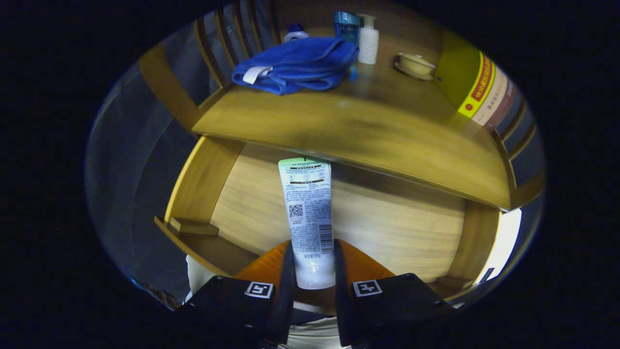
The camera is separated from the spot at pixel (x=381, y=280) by 6.6 centimeters.
